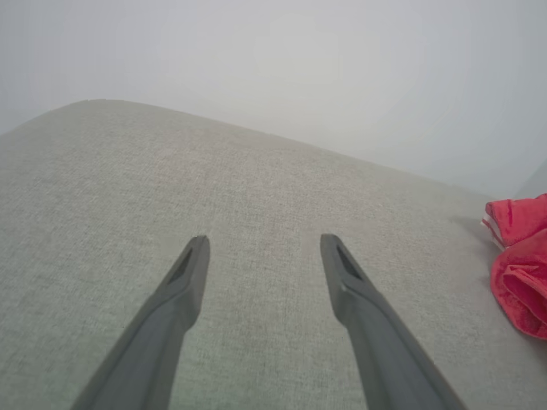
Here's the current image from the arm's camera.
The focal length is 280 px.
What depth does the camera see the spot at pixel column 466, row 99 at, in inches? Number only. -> 23.8
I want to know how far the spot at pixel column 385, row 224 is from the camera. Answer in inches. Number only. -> 11.8
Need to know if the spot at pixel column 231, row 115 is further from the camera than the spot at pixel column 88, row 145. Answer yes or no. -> Yes
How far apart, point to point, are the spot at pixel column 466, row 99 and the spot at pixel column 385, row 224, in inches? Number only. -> 19.4
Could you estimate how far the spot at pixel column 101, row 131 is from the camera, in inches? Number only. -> 13.4
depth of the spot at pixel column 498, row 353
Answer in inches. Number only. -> 8.2
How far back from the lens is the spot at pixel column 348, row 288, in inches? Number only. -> 3.0
